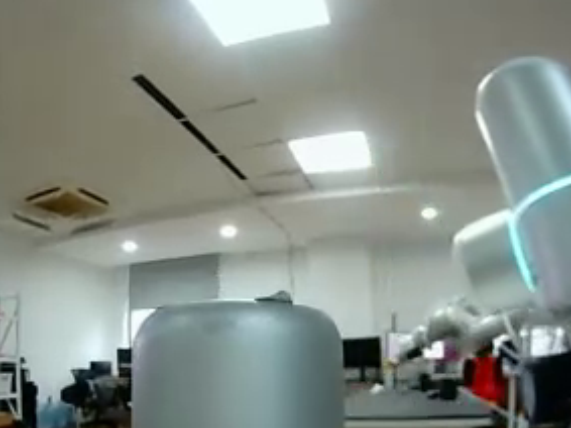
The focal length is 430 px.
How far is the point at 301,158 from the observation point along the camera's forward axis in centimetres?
357.0

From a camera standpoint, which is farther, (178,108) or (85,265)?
(85,265)

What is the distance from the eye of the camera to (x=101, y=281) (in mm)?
5766

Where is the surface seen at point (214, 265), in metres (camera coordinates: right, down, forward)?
(-0.941, 0.680, 5.632)

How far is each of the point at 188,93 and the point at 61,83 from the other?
826 millimetres

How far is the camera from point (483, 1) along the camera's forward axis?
190.3 centimetres

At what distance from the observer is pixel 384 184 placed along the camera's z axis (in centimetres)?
416.9

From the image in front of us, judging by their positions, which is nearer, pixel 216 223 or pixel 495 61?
pixel 495 61

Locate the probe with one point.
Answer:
(239, 410)

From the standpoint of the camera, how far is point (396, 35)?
2.252 m

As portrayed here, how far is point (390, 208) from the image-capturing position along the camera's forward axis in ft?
14.925

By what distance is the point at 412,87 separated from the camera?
270.6 cm

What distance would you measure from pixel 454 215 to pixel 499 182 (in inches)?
34.87

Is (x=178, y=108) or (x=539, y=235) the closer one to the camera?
(x=539, y=235)

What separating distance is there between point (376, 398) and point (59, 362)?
4460mm

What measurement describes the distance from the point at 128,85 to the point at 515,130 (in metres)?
2.633

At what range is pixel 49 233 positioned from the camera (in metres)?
4.798

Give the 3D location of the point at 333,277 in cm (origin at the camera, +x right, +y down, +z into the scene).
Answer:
(61.2, 78.9, 533.1)
